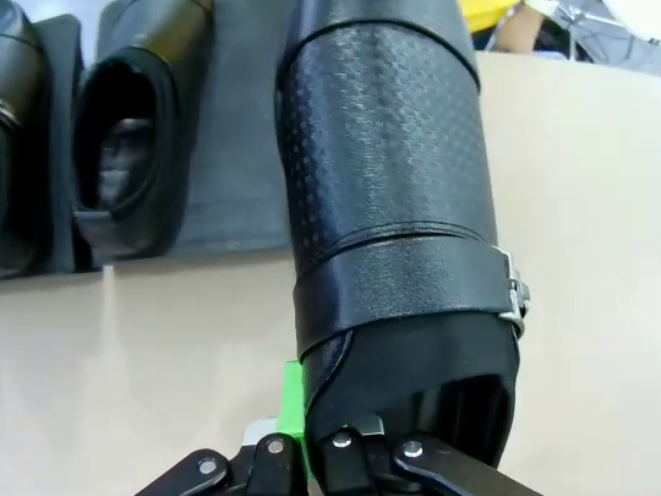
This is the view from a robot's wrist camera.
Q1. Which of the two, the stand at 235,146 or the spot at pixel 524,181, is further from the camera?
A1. The spot at pixel 524,181

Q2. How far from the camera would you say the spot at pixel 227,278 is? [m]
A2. 0.392 metres

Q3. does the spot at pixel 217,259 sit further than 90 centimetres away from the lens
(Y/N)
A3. N

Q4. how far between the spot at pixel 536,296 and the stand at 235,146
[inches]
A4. 12.7 inches

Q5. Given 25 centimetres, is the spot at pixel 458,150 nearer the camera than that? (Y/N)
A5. Y

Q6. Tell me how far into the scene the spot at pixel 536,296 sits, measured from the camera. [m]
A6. 0.420 metres

